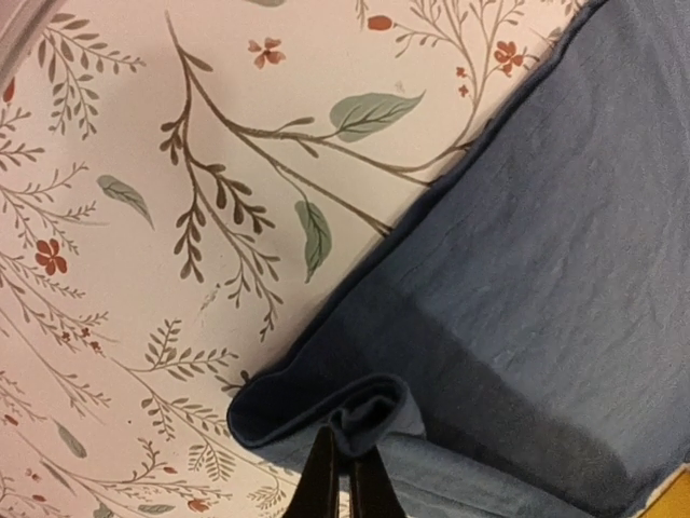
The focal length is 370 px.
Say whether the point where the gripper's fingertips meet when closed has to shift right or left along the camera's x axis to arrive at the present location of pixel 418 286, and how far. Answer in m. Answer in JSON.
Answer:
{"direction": "right", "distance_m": 0.028}

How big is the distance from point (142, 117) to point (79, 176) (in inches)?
1.18

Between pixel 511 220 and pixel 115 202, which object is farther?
pixel 511 220

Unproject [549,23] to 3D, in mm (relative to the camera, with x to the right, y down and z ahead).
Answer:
(84, -94, 113)

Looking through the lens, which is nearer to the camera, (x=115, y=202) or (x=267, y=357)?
(x=115, y=202)

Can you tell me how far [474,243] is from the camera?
0.133 meters

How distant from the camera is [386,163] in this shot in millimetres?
119

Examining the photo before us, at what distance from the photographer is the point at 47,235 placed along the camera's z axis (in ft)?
0.332

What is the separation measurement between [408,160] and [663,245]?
7.16 inches

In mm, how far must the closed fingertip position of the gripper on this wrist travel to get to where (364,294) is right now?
53

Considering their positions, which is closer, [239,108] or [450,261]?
[239,108]

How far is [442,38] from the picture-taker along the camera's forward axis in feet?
0.356

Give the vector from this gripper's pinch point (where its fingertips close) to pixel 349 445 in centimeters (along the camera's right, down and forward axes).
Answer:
(0.2, -0.5, -1.1)

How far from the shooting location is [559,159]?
13.0 cm

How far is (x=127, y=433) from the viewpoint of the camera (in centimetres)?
13.2

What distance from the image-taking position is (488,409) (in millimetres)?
168

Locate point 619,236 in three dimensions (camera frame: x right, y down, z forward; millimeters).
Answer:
(143, -9, 152)

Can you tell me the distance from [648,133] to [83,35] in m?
0.250

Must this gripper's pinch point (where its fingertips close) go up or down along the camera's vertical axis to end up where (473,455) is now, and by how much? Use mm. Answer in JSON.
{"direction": "down", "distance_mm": 64}

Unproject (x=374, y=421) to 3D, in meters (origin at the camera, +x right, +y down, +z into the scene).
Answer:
(0.010, 0.053, 0.109)

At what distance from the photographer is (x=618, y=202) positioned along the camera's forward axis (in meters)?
0.145

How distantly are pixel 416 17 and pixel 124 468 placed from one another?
0.754ft

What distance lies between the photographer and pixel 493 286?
142mm

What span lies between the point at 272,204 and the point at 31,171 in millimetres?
88

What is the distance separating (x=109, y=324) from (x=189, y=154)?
6.9 centimetres
